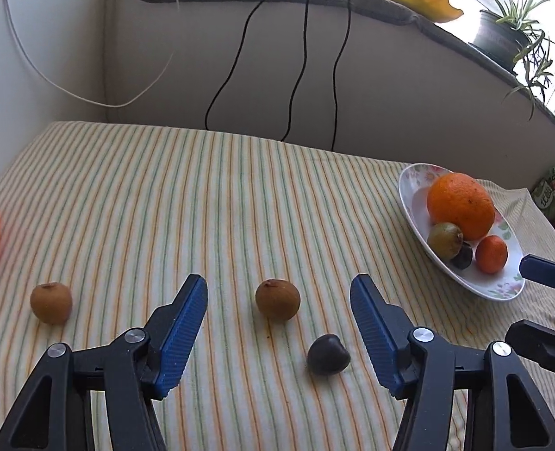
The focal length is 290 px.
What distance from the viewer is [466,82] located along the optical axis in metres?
0.400

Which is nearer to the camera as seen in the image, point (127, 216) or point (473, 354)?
point (473, 354)

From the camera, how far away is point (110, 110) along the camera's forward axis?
39.1 centimetres

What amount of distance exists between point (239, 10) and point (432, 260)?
378 mm

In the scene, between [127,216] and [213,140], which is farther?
[213,140]

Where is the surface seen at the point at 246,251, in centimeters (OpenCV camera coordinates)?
(-2.1, 1.8, 19.7)

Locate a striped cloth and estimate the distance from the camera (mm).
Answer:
(239, 199), 225 mm

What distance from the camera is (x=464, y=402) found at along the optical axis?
143 millimetres

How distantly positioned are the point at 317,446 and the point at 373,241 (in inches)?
6.54

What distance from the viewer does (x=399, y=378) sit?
0.214 feet

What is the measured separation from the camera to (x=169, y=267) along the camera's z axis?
0.173 m

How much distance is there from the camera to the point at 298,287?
0.615ft

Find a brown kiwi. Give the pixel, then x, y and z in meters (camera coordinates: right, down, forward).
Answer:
[51, 303], at (-0.125, 0.046, 0.117)

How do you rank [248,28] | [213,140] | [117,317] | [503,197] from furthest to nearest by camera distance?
[503,197], [248,28], [213,140], [117,317]

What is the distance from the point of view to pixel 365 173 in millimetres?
297

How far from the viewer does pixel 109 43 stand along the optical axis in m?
0.312

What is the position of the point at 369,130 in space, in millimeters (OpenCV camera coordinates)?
(168, -171, 479)

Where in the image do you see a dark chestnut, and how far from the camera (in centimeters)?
(329, 354), 14.3 centimeters

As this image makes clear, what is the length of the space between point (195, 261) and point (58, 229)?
108 mm

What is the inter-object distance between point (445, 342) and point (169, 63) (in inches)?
17.19
